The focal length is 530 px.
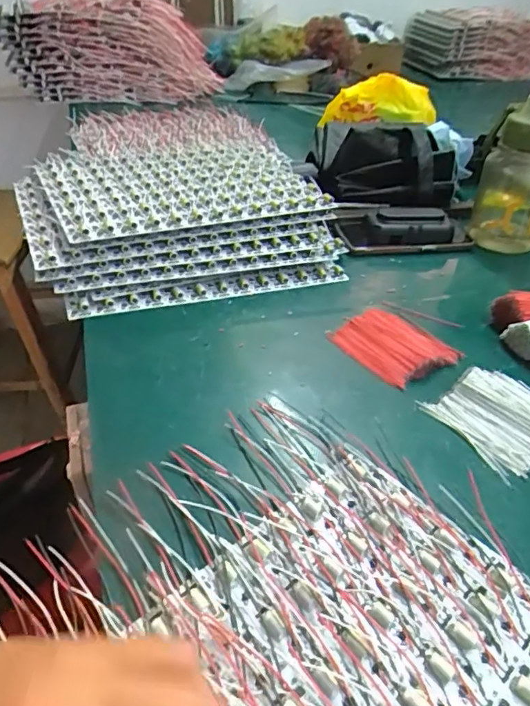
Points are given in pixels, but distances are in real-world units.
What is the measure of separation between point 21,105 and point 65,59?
0.591ft

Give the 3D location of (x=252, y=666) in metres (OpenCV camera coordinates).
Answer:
(-0.006, 0.151, 0.257)

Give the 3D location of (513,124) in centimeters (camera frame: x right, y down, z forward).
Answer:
(27.2, -25.0, 57.6)

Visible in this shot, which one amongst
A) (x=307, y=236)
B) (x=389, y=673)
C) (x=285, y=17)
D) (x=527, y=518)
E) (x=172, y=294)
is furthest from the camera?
(x=285, y=17)

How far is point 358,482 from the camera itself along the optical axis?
34.9cm

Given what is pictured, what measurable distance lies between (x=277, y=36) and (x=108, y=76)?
366 millimetres

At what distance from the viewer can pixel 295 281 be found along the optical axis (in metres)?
0.563

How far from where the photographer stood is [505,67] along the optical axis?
1272 mm

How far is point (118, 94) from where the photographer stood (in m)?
1.084

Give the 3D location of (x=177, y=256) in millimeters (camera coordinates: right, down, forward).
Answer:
(-87, -97, 532)

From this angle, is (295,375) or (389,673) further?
(295,375)

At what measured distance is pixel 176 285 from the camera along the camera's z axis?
52.6cm

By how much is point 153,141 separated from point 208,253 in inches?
16.47

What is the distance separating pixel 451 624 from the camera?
278 mm

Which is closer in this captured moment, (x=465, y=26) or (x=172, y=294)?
(x=172, y=294)

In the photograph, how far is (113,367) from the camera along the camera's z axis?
0.435 meters

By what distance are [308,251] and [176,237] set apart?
5.52 inches

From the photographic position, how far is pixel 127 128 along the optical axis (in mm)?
899

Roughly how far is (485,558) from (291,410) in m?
0.165

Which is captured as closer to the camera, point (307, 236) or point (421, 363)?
point (421, 363)

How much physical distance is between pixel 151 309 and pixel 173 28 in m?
0.839

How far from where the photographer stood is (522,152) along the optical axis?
1.857 ft

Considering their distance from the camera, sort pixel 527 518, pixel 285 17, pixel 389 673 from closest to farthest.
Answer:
pixel 389 673 < pixel 527 518 < pixel 285 17
